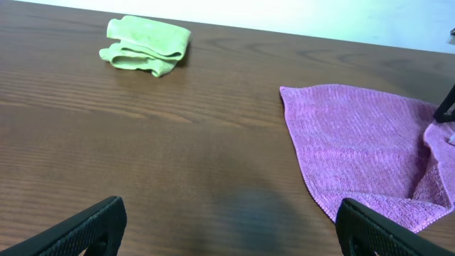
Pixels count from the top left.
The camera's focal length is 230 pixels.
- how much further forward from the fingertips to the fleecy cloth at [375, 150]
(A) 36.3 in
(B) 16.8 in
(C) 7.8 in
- (C) 7.8 in
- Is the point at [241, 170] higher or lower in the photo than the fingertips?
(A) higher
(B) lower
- (A) higher
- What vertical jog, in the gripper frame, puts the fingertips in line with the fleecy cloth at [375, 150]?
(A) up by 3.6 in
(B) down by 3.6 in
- (B) down by 3.6 in
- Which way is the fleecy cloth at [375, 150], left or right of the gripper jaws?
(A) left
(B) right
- (B) right
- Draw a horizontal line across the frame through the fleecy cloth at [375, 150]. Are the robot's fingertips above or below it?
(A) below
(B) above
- (A) below
